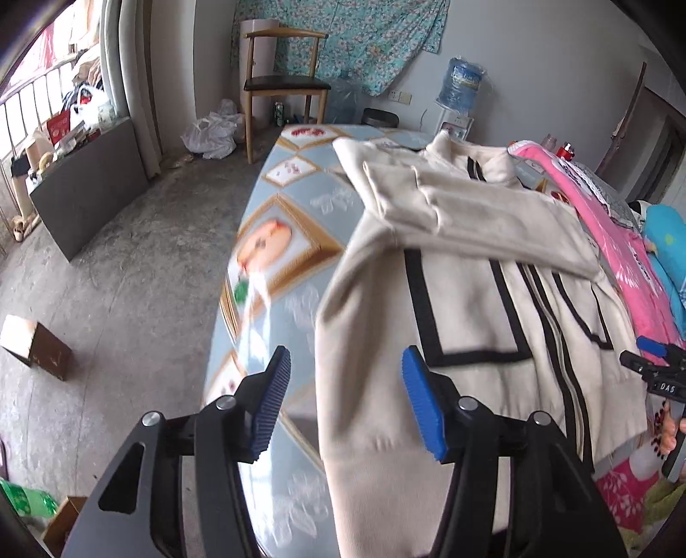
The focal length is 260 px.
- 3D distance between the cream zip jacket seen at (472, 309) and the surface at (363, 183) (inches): 7
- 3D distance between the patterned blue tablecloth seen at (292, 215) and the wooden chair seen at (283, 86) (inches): 42
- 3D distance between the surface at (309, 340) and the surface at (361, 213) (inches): 6
